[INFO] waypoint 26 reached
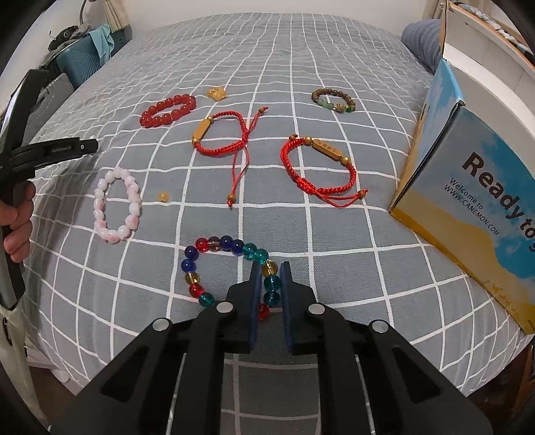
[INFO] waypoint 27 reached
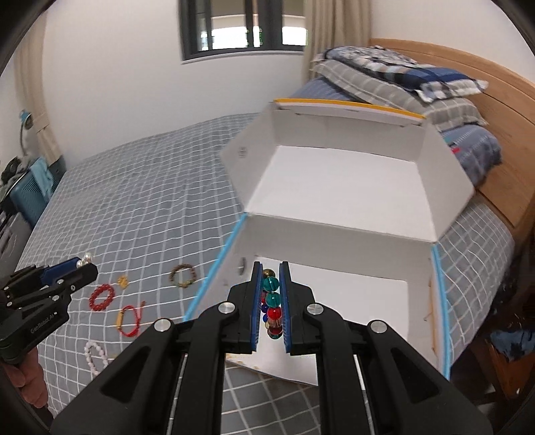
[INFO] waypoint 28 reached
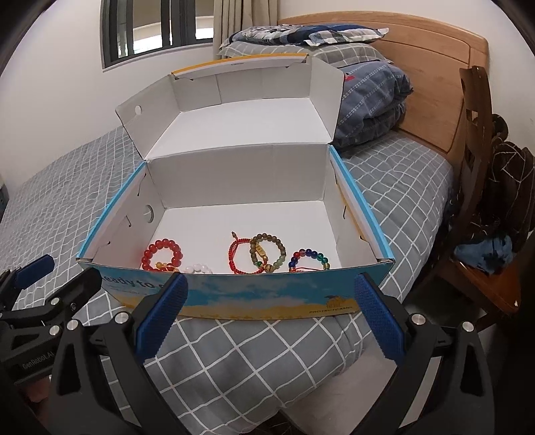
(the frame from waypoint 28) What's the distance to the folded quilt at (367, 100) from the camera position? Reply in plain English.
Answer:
I'd say 41.7 centimetres.
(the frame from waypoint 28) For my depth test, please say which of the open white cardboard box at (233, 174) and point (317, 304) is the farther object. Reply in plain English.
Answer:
The open white cardboard box at (233, 174).
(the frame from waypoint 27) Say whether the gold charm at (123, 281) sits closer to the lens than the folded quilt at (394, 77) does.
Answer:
yes
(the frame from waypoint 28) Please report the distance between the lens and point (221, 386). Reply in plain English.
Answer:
It's 16.3 centimetres away.
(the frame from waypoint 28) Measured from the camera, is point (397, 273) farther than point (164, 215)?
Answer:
no
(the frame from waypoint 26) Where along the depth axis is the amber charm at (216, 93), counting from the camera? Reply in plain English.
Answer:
Somewhere near 23.9 centimetres.
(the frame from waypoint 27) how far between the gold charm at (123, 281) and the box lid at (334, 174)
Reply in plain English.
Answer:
The distance is about 51.5 centimetres.
